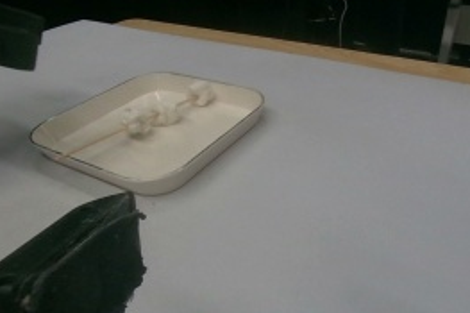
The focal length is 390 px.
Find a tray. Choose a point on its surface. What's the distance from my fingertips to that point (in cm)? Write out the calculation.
Where the fingertips would meet: pixel (319, 215), depth ≈ 11.2 cm
Tray: pixel (179, 174), depth ≈ 25.6 cm
Forward = object depth - fingertip depth = 25.6 - 11.2 = 14.4 cm
Right of the fingertips ≈ -8.1 cm
Down from the fingertips ≈ -1.7 cm
Distance = sqrt(forward^2 + right^2 + down^2) = sqrt(14.4^2 + (-8.1)^2 + (-1.7)^2) = 16.6 cm
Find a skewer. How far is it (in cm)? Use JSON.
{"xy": [152, 113], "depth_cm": 35.5}
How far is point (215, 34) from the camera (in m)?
0.61
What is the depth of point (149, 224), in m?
0.24
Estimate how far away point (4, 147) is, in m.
0.32
